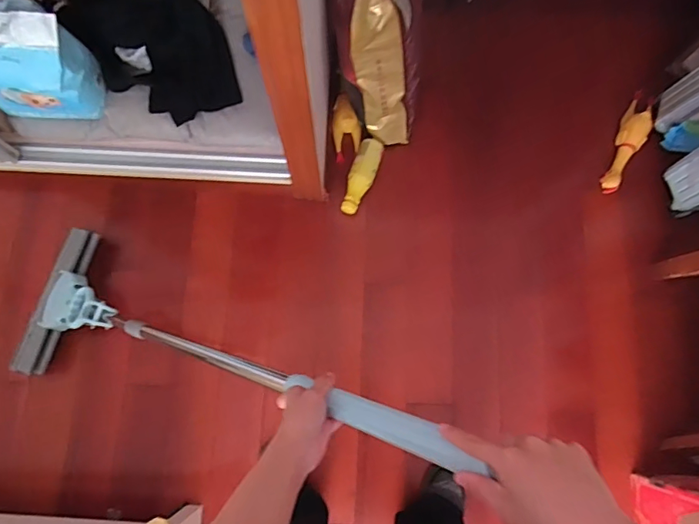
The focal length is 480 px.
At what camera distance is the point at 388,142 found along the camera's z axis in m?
1.379

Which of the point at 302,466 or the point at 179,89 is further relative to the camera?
the point at 179,89

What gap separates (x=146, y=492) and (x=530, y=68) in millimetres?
1640

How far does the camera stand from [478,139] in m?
1.577

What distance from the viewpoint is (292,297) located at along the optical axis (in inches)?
52.97

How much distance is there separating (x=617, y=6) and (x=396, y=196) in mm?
812

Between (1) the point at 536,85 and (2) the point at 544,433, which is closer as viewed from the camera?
(2) the point at 544,433

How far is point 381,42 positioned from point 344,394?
762 millimetres

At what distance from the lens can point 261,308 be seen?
4.443 ft

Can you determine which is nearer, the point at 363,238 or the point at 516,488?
the point at 516,488

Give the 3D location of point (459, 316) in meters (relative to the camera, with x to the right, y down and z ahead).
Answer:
(0.305, 0.151, 1.336)

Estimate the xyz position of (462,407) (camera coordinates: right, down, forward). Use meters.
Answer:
(0.296, 0.381, 1.263)

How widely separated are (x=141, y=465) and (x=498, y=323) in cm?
102.5

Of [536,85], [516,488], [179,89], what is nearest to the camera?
[516,488]

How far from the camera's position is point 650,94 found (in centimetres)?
145.1

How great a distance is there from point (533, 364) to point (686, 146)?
77.1 cm

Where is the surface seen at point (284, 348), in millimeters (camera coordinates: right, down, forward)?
(-181, 241, 1335)

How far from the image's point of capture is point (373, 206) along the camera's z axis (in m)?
1.368

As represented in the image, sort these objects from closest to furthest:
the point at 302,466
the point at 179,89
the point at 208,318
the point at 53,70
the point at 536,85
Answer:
the point at 302,466
the point at 53,70
the point at 179,89
the point at 208,318
the point at 536,85

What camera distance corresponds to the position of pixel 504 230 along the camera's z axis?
4.614 ft

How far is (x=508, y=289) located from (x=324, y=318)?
1.734ft

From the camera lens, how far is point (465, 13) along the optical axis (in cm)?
150.1

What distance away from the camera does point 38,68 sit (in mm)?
1062
